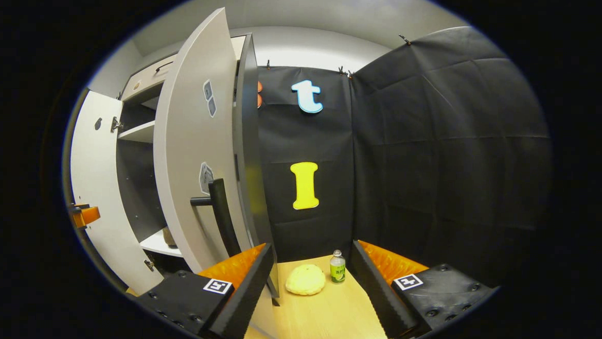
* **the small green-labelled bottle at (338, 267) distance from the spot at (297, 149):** 31.3 inches
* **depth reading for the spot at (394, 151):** 30.3 inches
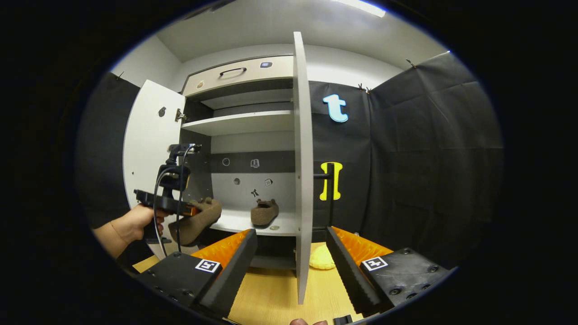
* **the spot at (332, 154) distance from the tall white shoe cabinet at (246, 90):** 32.6 inches
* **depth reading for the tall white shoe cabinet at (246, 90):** 19.4 inches
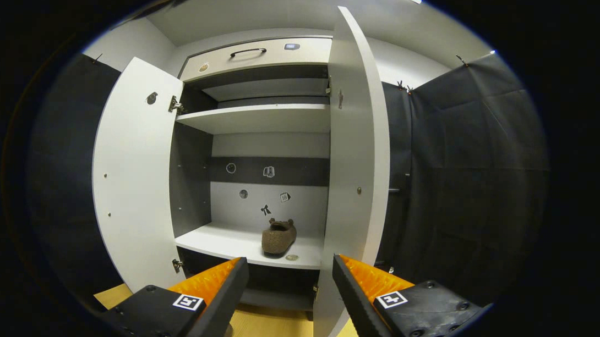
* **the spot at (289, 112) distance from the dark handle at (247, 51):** 10.9 inches
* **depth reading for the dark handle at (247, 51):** 16.1 inches
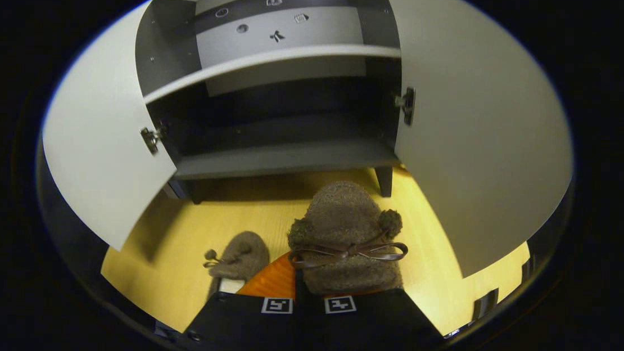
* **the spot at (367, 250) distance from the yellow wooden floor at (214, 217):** 14.2 inches
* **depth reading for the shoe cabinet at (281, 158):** 12.5 inches
